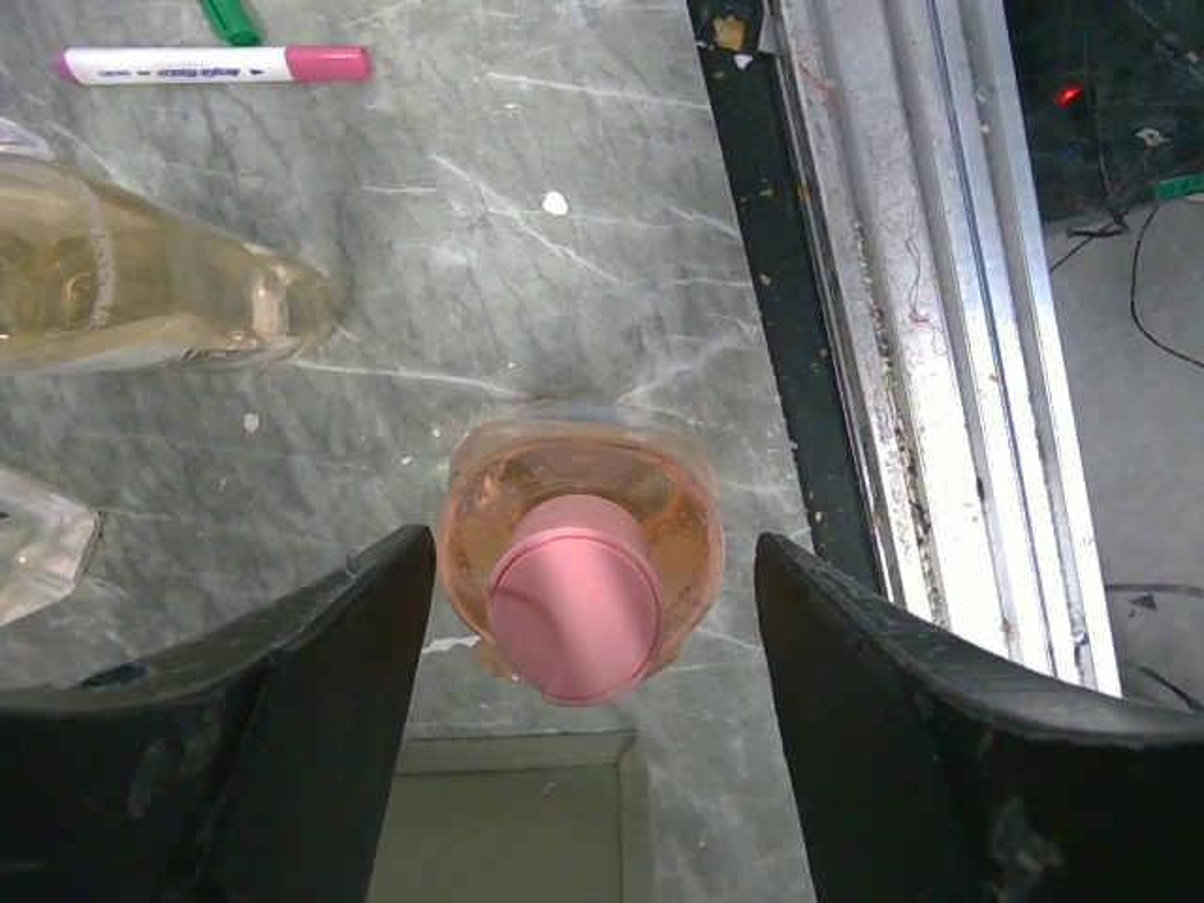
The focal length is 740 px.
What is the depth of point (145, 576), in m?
0.323
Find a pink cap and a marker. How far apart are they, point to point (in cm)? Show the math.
Pink cap: at (574, 587), depth: about 11.7 cm
Marker: at (81, 64), depth: about 28.8 cm
Offset across the image: about 26.6 cm
Depth offset = 28.8 - 11.7 = 17.1 cm
Distance = sqrt(offset across the image^2 + depth offset^2) = sqrt(26.6^2 + 17.1^2) = 31.6 cm
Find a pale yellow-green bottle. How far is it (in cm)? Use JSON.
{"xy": [115, 281], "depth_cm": 17.3}
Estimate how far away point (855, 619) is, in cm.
10.7
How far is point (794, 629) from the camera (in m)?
0.131
